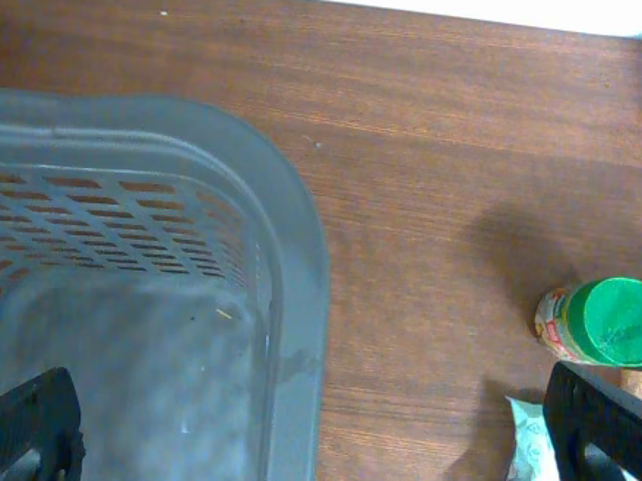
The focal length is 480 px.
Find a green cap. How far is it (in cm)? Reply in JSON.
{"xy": [616, 313], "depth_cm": 35.5}
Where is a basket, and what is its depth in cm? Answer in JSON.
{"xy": [84, 233], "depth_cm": 29.9}
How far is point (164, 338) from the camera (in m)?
0.402
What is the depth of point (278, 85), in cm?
49.6
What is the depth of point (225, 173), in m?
0.170
